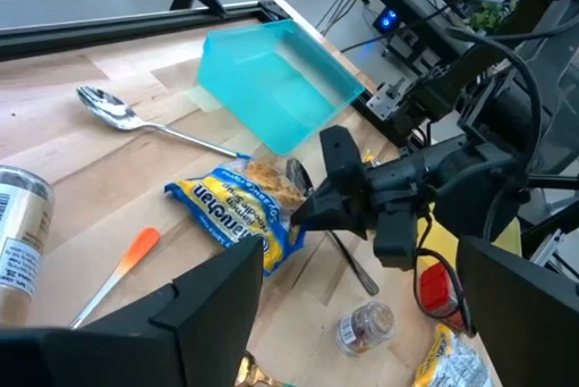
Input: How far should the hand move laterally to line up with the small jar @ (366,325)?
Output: 24 mm right
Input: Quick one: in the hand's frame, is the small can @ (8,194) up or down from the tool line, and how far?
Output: 29 mm down
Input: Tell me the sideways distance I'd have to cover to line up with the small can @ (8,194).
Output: 217 mm left
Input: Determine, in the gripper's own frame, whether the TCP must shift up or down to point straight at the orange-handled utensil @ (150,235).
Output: down
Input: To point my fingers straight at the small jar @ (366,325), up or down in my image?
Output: down
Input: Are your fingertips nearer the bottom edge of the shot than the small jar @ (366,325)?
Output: no
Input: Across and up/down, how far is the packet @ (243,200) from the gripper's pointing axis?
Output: 101 mm left; 87 mm down
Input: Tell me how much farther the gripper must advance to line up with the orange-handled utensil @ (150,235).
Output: 198 mm
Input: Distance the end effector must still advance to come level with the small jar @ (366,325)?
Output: 197 mm
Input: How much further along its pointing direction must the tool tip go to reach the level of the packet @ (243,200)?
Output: 254 mm
